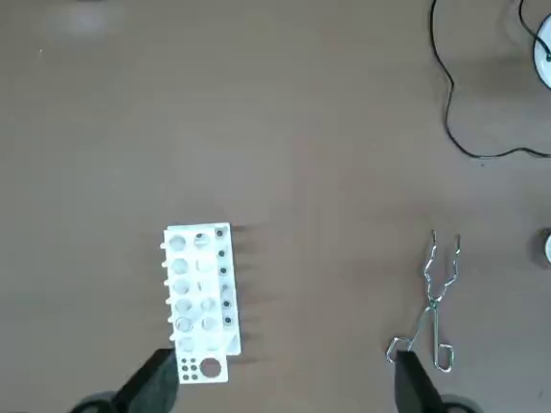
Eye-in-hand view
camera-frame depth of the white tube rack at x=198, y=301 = 51.7 centimeters
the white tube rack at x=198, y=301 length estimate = 22.6 centimeters
